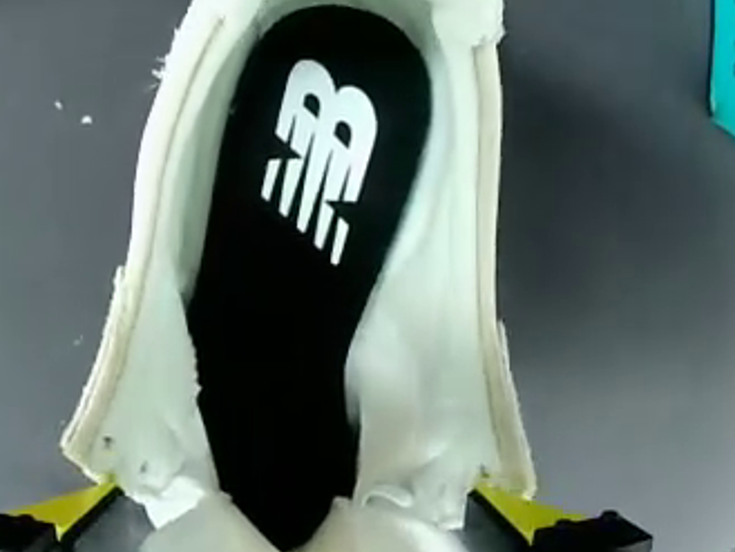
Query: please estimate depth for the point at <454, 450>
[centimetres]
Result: approx. 11.2 centimetres
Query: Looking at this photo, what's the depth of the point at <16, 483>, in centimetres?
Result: approx. 20.1 centimetres
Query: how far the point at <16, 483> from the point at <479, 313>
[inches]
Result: approx. 10.7 inches
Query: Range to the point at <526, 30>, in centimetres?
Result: approx. 17.1 centimetres
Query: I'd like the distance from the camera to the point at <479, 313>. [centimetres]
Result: approx. 10.7 centimetres
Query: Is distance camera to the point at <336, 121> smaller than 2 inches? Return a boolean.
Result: false
